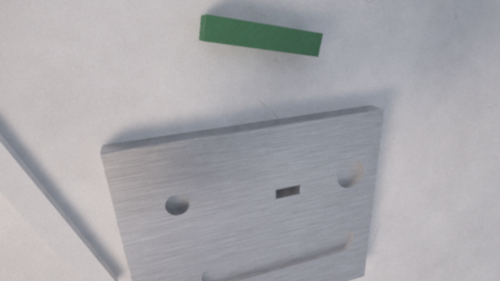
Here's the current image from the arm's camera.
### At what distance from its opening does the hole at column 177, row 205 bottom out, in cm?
0.7 cm.

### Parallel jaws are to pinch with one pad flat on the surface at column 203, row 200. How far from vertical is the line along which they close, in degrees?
0 deg.

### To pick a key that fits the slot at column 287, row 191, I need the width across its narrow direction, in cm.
0.7 cm.

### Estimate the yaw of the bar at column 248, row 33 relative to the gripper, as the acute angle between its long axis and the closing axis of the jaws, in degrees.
9 deg.

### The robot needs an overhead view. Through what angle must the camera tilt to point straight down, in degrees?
27 deg.

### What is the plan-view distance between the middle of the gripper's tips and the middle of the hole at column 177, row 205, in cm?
1.8 cm.

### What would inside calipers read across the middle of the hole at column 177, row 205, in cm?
1.4 cm.

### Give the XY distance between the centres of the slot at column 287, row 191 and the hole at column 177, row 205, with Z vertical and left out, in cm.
7.2 cm.

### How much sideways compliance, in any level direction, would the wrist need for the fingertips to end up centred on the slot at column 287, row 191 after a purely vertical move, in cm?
6.0 cm.

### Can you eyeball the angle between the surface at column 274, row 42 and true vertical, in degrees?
90 deg.

